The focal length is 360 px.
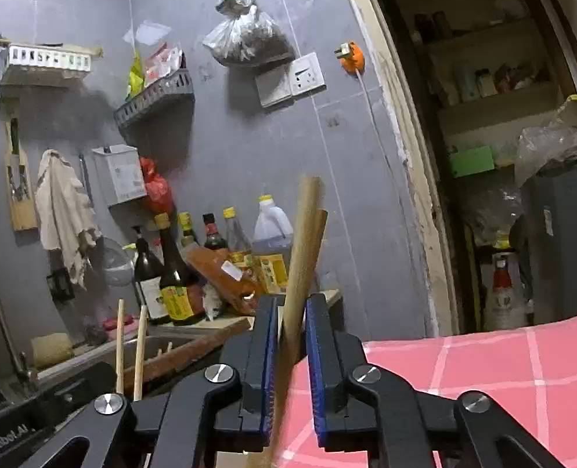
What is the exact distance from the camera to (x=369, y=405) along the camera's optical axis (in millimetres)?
75

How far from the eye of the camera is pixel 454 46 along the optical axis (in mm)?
1660

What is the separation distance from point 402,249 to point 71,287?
2.571 feet

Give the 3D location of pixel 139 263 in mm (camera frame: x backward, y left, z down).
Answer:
(-867, 386, 80)

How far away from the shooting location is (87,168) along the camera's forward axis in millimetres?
870

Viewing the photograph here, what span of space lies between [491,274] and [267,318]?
1.88 meters

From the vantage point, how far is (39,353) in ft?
2.04

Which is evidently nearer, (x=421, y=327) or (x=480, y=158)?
(x=421, y=327)

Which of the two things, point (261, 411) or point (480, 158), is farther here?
point (480, 158)

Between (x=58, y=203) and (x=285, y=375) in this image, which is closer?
(x=285, y=375)

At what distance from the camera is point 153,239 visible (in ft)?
3.08

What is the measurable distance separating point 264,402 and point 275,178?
806mm

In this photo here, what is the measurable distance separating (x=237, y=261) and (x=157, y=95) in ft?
1.63

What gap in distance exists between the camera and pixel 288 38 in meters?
0.77

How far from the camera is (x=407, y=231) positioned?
2.410ft

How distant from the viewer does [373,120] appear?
2.372 ft

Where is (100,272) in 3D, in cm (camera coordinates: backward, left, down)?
(-86.2, 50.4, 10.9)

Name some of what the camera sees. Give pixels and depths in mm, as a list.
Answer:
- pink checked cloth (549,393): 233 mm
